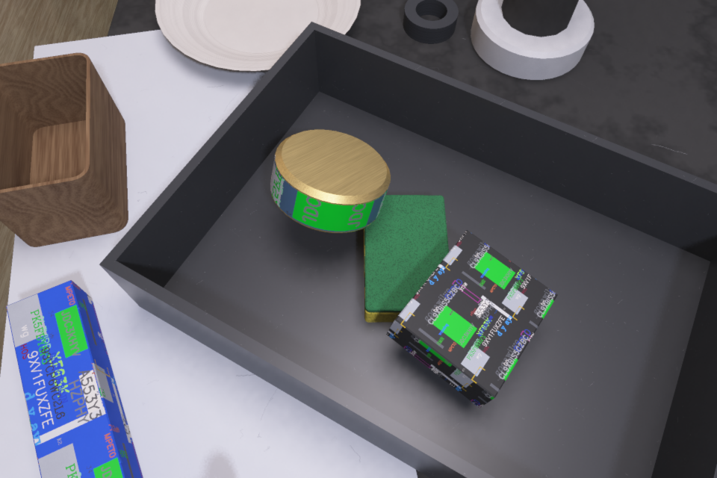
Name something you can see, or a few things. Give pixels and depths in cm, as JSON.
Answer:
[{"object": "box", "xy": [473, 318], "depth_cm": 34.8}, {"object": "bin", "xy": [59, 151], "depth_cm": 47.5}]

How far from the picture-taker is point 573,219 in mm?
448

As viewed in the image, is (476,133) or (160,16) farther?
(160,16)

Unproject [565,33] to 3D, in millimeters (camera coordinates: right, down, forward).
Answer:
(195, -193, 507)

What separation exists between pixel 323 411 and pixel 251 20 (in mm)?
402

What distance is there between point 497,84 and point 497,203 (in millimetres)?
140

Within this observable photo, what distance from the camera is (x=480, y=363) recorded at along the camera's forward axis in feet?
1.093

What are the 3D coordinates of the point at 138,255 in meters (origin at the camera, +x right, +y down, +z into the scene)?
(-0.150, 0.011, 0.366)

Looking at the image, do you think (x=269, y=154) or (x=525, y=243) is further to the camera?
(x=269, y=154)

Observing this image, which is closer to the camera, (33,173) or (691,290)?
(691,290)

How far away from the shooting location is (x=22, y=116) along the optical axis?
0.467 metres

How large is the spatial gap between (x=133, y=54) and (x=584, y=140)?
1.410ft

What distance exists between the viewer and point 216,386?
383 millimetres

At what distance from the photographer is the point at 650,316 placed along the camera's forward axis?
0.408 meters

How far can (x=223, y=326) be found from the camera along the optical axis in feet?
1.070

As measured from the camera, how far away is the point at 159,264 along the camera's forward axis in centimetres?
39.5

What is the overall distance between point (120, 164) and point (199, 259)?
0.112 meters

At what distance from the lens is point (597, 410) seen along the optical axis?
1.231 ft
